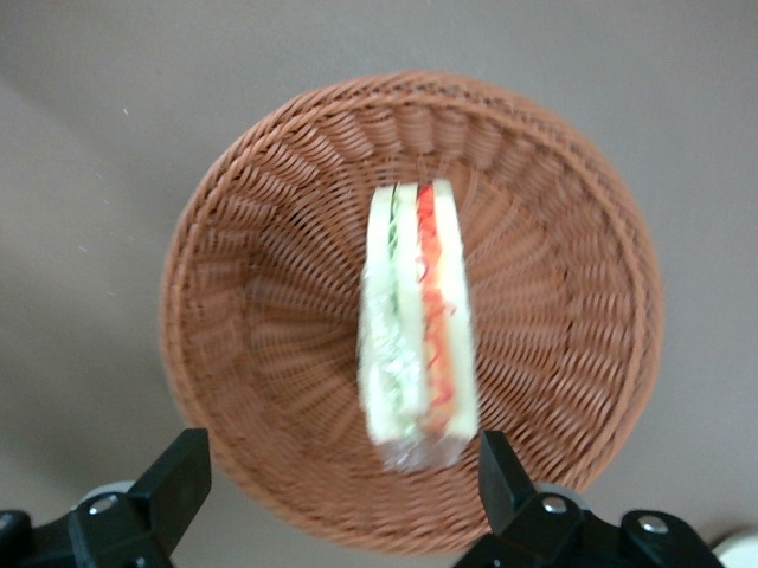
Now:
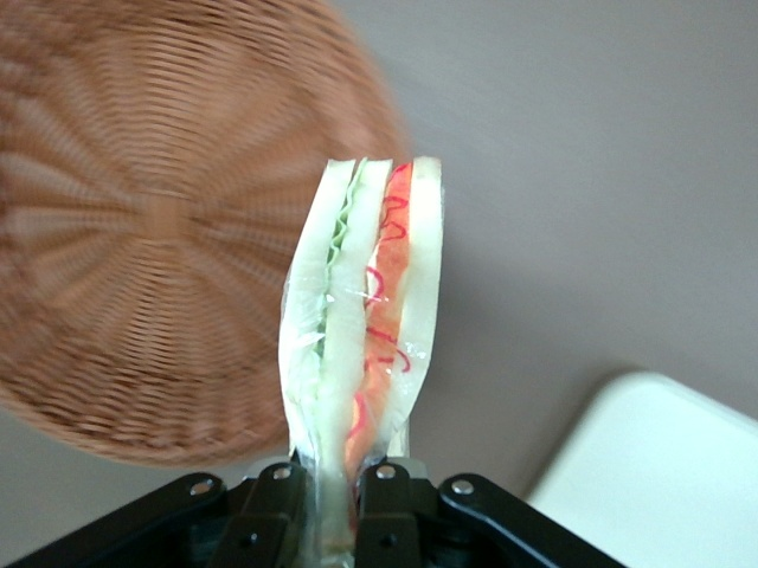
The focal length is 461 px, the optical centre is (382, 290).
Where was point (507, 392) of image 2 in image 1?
hidden
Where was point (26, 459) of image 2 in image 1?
hidden
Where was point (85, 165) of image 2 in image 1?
[333, 254]
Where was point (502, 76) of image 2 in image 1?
[713, 256]
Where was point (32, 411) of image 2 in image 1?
[248, 473]
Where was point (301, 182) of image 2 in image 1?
[522, 310]
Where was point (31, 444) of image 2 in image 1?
hidden
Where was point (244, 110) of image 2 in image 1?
[491, 240]
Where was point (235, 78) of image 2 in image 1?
[492, 212]
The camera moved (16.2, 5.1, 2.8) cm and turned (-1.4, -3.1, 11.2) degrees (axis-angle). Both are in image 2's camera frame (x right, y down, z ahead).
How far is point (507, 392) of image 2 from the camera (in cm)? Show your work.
In image 1: hidden, so can't triangulate
Estimated depth ≈ 31.1 cm
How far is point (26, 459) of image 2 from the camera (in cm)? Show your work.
In image 1: hidden, so can't triangulate
Estimated depth ≈ 34.0 cm
